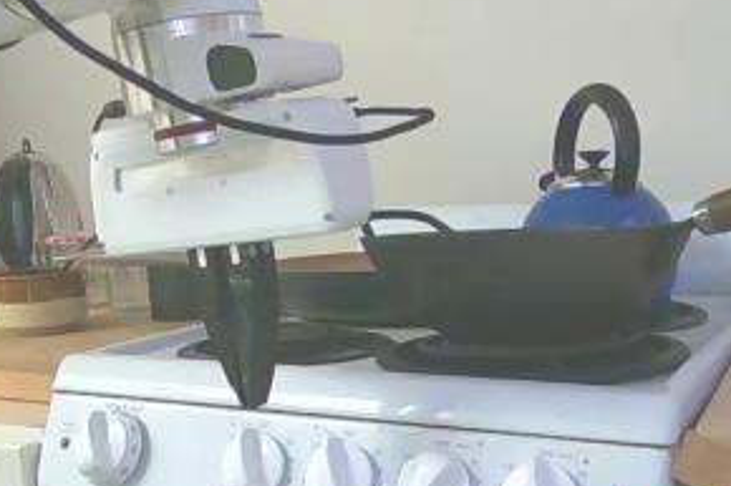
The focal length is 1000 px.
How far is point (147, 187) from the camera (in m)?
0.597
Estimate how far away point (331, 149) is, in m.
0.517
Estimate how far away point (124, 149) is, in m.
0.602
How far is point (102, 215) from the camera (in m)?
0.628
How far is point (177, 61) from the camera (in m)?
0.531
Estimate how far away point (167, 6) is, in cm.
52.9
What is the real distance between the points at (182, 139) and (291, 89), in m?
0.074
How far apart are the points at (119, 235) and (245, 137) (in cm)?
12.7
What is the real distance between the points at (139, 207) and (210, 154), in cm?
7.0
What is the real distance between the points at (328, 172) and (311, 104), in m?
0.037
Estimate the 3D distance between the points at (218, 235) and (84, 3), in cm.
15.0
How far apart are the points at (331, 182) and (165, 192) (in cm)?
12.6
